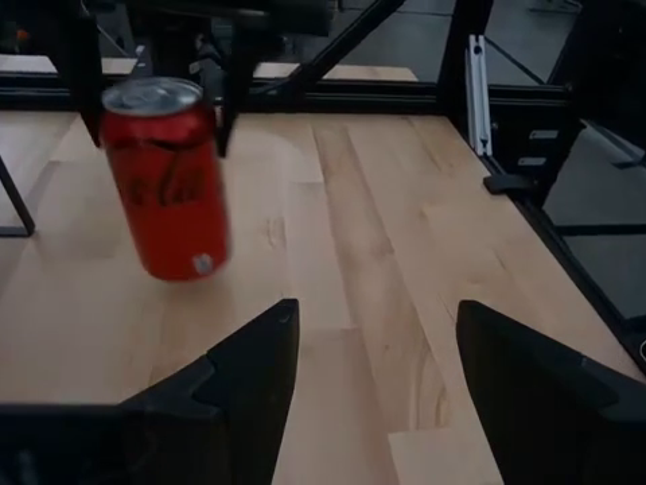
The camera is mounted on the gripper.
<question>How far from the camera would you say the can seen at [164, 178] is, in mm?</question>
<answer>249</answer>
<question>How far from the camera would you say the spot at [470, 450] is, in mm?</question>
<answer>249</answer>
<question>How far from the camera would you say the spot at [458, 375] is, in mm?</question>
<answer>288</answer>
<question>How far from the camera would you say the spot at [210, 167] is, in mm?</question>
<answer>263</answer>
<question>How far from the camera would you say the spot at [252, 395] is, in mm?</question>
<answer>69</answer>
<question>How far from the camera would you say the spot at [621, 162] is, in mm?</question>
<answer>2426</answer>
